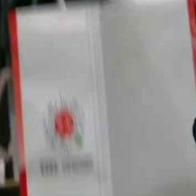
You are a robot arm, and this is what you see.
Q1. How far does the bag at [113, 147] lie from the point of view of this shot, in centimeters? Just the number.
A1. 28.9

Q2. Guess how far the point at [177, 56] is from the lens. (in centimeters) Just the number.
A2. 29.8

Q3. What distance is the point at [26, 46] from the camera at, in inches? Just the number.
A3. 11.4

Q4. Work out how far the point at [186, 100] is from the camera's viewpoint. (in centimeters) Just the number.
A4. 29.3

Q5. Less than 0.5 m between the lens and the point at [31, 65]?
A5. Yes

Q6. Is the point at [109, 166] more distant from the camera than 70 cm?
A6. No

